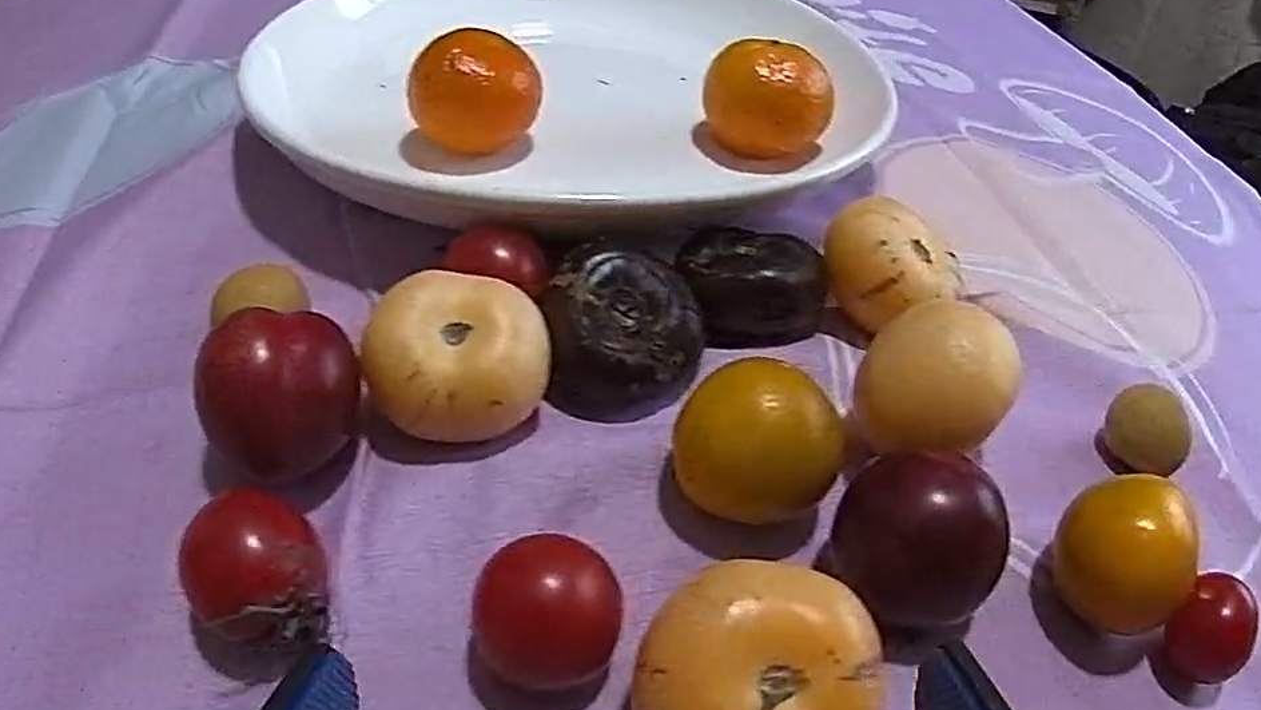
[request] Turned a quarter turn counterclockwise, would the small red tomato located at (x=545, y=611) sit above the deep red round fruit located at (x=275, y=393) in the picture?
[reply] yes
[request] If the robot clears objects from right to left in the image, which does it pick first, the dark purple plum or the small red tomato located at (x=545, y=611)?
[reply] the dark purple plum
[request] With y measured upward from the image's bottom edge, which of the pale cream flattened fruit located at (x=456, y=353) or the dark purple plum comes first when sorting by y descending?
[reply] the pale cream flattened fruit
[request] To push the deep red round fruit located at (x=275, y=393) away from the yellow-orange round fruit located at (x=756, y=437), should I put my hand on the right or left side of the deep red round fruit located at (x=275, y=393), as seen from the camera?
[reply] right
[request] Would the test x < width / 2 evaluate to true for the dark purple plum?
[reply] no
